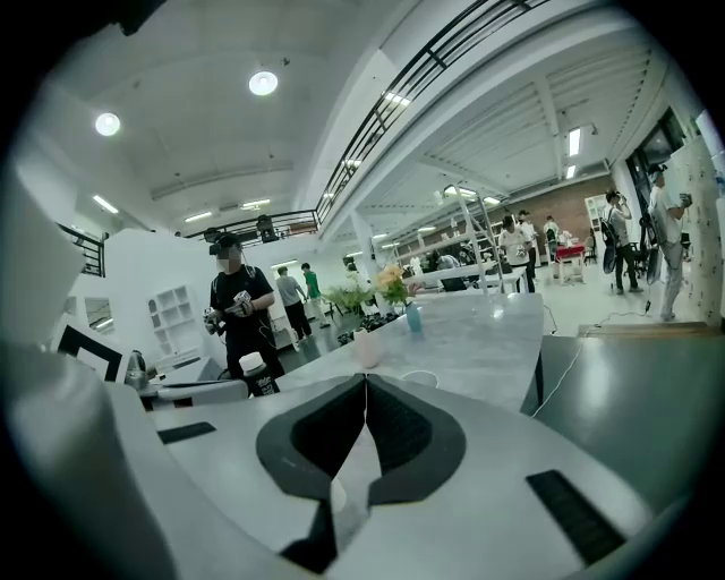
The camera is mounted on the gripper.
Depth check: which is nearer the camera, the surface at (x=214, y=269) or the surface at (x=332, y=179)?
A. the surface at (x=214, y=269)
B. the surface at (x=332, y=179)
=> A.
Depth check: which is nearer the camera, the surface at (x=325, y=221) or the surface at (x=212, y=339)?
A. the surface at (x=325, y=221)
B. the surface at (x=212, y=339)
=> B.
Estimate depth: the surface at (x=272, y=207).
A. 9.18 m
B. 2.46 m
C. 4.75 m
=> C.
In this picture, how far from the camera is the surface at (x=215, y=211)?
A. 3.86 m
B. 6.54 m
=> A.
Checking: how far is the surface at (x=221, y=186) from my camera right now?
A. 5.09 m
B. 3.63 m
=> B.
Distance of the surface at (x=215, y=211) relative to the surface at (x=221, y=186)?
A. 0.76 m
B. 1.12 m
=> A.
